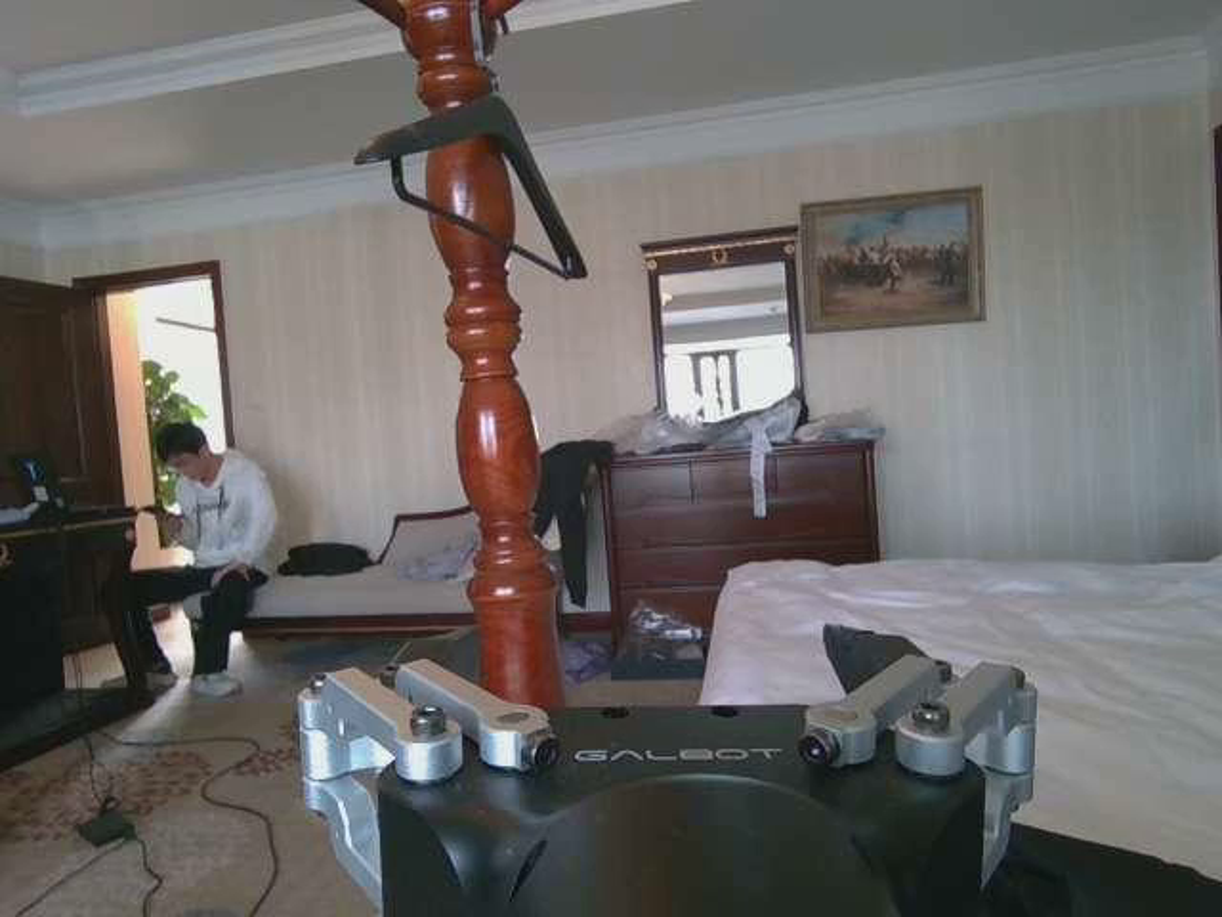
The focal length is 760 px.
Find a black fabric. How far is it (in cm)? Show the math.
Position in the image: (325, 558)
Opposite edges: (286, 560), (368, 556)
Apparent size = sqrt((368 - 286)**2 + (560 - 556)**2) = 82 px
True size ~ 41.4 cm
Distance = focal length * true size / apparent size = 760 * 41.4 / 82 = 383.7 cm
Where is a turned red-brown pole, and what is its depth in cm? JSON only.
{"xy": [510, 591], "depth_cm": 71.8}
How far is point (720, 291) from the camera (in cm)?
364.2
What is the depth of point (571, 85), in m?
3.27
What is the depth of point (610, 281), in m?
3.79
